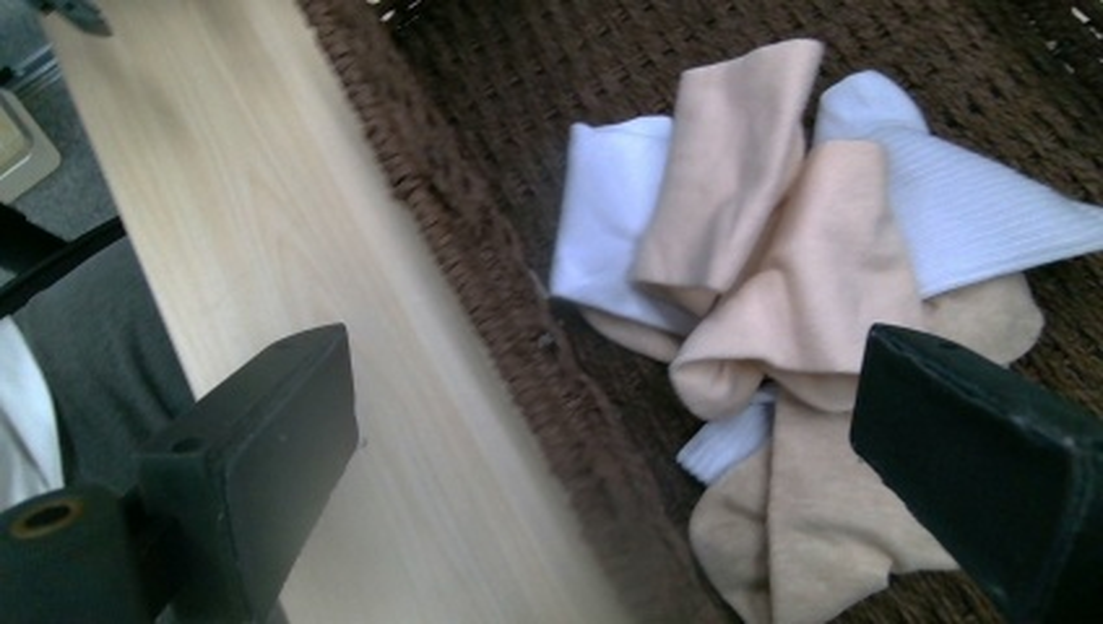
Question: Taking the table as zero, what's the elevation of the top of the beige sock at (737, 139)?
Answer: Its top is 6.0 cm up.

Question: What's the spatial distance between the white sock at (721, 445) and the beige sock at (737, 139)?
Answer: Around 11.3 cm.

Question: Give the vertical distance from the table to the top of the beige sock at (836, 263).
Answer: Its top is 5.4 cm up.

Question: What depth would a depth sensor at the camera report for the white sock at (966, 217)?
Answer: Its depth is about 19.7 cm.

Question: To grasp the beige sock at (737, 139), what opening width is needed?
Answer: I'd put it at 4.5 cm.

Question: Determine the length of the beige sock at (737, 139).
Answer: Around 9.6 cm long.

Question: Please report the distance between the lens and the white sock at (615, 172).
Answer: It's 23.2 cm away.

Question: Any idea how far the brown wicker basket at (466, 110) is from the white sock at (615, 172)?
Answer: Close to 8.7 cm.

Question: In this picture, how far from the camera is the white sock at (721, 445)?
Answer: Roughly 21.3 cm.

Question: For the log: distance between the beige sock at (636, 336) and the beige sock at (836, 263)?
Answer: Just about 7.9 cm.

